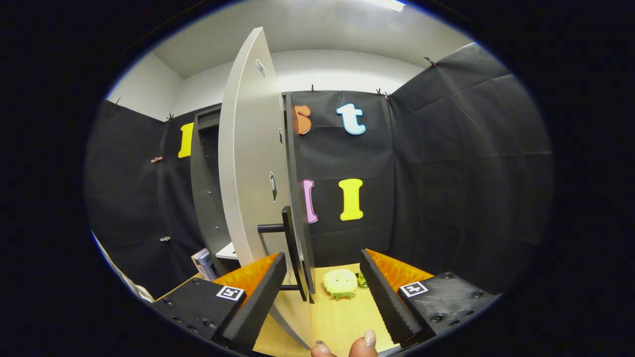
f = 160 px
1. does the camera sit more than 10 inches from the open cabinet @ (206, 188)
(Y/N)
Y
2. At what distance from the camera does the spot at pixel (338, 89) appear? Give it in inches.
Roughly 40.0 inches.
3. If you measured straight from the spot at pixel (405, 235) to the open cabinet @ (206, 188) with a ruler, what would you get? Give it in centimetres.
Estimated: 111.9 centimetres.
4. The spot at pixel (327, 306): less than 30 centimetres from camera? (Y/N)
N
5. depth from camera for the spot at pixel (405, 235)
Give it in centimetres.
The depth is 91.5 centimetres.
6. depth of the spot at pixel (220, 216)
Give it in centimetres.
Depth: 56.1 centimetres.
